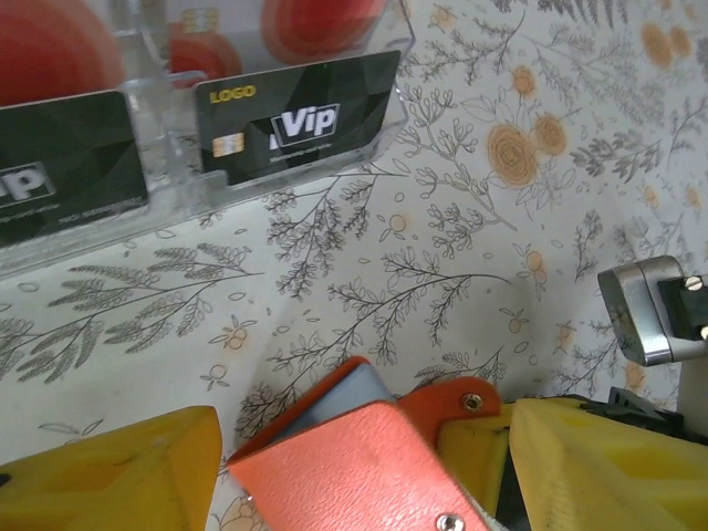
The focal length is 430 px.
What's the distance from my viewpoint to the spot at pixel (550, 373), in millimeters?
Approx. 246 mm.
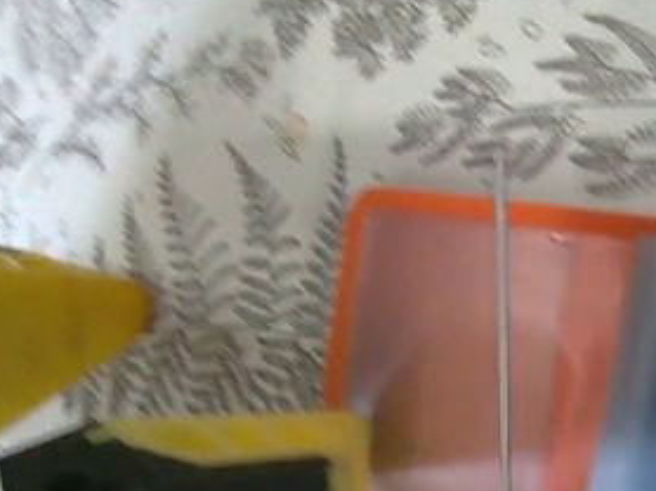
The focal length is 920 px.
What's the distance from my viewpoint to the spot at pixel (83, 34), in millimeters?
Approx. 330 mm.
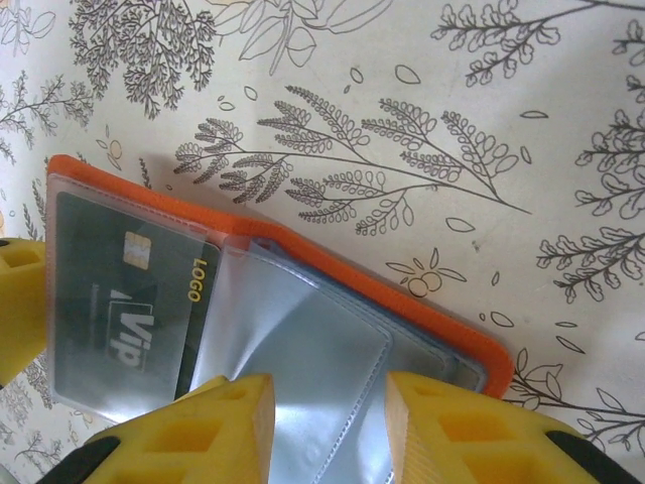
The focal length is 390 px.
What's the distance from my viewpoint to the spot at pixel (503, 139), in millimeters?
Approx. 83 mm.
